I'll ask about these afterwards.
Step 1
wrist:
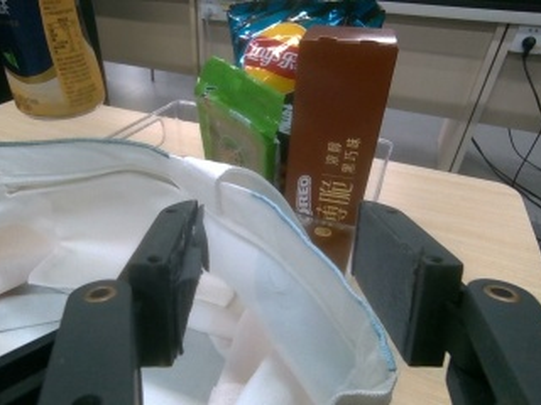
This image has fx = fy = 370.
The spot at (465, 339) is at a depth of 6.9 centimetres.
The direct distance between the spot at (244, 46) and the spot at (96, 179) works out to 16.8 centimetres.
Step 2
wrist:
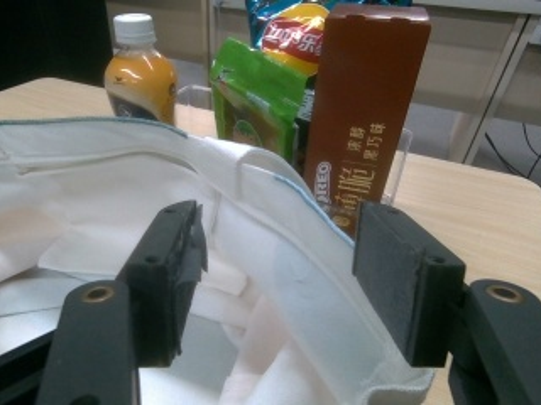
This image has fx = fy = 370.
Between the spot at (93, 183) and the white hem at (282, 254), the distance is 14.6 centimetres.
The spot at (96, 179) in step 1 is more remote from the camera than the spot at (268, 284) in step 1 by 5.1 centimetres.
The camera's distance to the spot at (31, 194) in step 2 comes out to 25.5 centimetres.
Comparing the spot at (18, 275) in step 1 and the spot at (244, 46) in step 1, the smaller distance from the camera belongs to the spot at (18, 275) in step 1.
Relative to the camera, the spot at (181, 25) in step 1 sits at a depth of 160.7 centimetres.
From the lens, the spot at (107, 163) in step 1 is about 20.3 centimetres away.
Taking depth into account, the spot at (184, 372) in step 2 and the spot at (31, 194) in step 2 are 16.8 centimetres apart.
